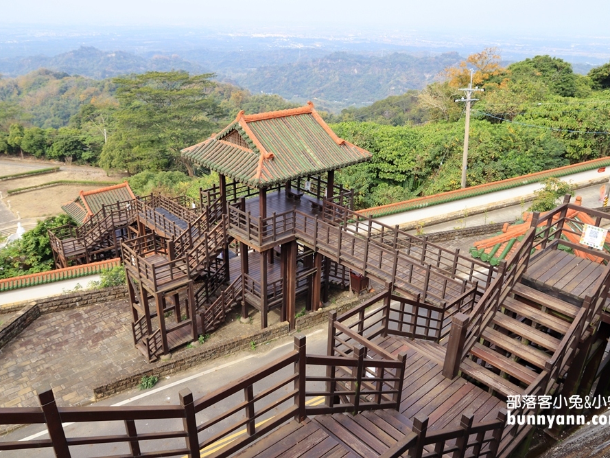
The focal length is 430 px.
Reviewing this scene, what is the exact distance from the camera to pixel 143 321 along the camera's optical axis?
1457cm

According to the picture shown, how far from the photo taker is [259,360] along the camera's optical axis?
43.5ft

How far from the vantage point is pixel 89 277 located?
17178 mm

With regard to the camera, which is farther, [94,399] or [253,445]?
[94,399]

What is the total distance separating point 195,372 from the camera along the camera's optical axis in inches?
504

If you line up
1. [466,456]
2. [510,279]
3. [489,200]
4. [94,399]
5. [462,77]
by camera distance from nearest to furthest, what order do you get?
1. [466,456]
2. [510,279]
3. [94,399]
4. [489,200]
5. [462,77]

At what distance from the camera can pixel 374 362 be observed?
20.7 ft

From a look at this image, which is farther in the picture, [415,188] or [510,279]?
[415,188]

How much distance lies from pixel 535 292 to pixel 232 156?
8.50 meters

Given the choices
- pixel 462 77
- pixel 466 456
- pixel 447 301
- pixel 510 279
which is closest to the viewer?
pixel 466 456

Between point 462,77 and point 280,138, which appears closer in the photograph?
point 280,138

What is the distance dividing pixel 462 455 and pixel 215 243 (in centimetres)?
963

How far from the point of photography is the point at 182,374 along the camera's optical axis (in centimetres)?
1272

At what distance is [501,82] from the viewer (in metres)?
40.1

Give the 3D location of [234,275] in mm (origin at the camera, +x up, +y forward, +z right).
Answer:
(-1718, 16130, -2647)

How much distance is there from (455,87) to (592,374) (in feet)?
107

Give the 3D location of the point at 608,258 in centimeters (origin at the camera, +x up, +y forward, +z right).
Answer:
(-58, 869, 600)

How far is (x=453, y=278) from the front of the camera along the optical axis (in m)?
10.8

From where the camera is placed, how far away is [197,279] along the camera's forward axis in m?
16.9

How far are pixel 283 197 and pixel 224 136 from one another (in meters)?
3.13

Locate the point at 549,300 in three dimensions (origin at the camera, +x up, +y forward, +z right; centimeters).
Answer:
(-135, 828, 461)

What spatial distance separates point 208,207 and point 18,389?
765 cm

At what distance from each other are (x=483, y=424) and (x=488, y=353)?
174 centimetres
